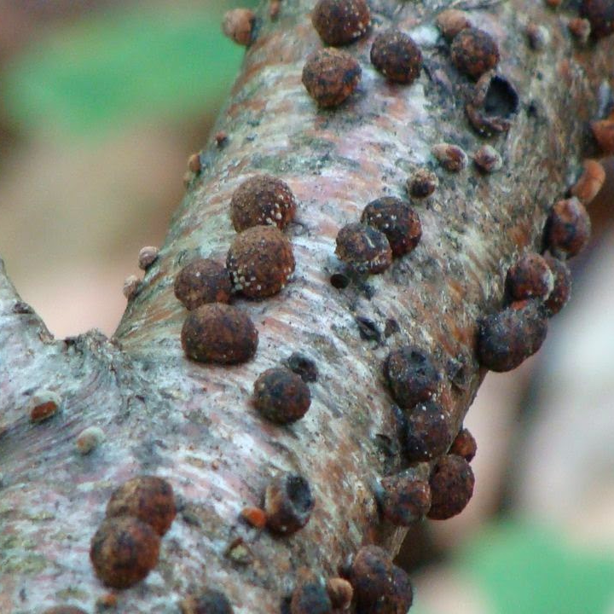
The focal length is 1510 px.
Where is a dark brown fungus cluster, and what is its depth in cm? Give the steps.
Pixel: (132, 531)
Opposite edges: (107, 585), (157, 477)
Size in pixels = √((157 − 107)² + (585 − 477)²) = 119 px
Actual size ≈ 1.1 cm
Distance from the camera = focal length × actual size ÷ size in pixels = 1510 × 1.1 ÷ 119 = 14.0 cm
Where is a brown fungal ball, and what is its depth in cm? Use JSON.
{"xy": [219, 335], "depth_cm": 15.7}
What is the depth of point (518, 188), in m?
0.188
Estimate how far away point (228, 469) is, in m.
0.150
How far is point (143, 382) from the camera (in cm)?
15.5
